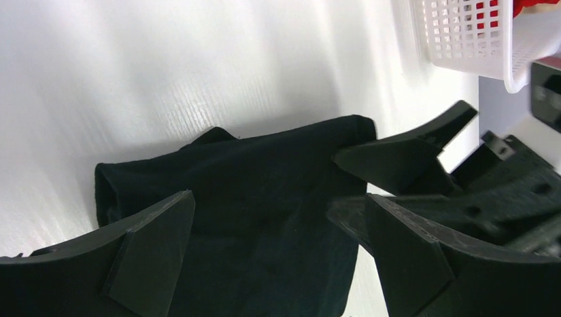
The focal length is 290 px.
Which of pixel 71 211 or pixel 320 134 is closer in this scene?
pixel 71 211

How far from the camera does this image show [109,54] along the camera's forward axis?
176mm

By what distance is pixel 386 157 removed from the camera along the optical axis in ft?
0.831

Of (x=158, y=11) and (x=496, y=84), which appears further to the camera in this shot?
(x=496, y=84)

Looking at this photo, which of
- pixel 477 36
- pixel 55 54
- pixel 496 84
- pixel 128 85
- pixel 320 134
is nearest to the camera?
pixel 55 54

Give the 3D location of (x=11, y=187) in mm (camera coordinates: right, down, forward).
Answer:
(-146, 16, 159)

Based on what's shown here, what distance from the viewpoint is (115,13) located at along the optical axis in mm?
175

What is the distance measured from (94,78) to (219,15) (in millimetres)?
96

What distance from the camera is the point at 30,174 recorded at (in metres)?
0.162

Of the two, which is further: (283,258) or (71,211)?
(283,258)

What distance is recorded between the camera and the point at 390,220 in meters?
0.111

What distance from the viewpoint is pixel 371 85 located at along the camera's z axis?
0.333 metres

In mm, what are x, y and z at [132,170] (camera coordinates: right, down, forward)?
(-92, 8, 183)

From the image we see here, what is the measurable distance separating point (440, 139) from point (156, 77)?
222 millimetres

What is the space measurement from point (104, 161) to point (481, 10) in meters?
0.384

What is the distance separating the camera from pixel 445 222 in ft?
0.518

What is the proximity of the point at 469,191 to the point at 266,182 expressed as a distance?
14.8cm

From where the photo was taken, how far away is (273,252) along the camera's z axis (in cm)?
24.4

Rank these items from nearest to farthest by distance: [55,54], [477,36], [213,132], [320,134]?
1. [55,54]
2. [213,132]
3. [320,134]
4. [477,36]

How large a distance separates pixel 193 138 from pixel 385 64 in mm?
245

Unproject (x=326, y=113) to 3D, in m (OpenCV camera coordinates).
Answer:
(0.046, -0.045, 0.295)

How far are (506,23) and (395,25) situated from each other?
4.27 inches

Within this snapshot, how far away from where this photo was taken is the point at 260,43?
0.238 meters
